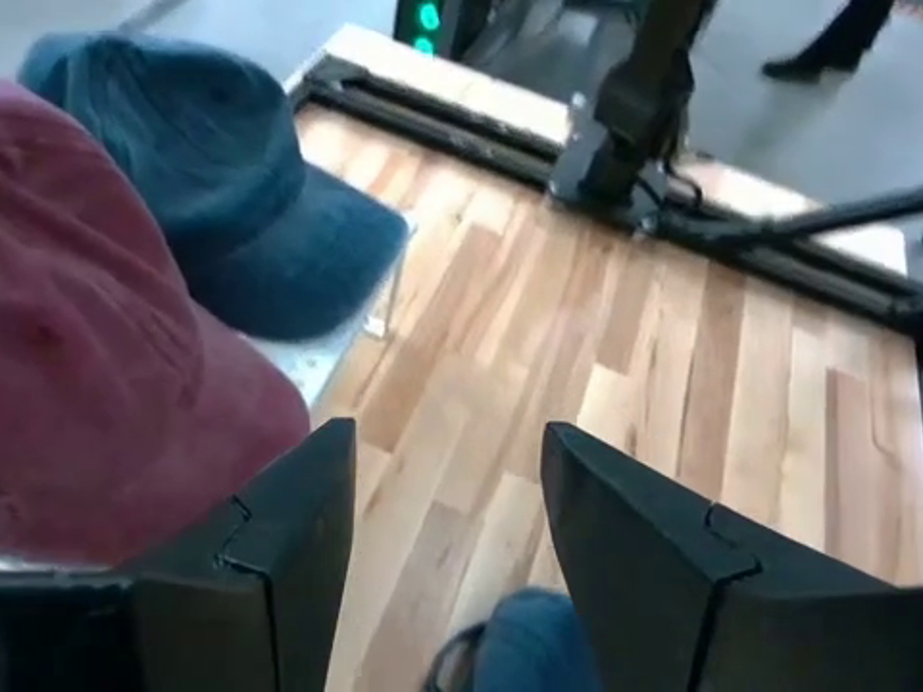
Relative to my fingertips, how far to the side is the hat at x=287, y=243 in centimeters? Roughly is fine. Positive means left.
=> +8
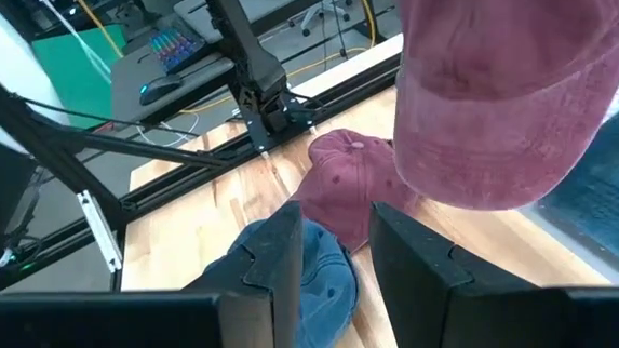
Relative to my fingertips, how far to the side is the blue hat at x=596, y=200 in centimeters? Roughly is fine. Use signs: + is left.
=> -19
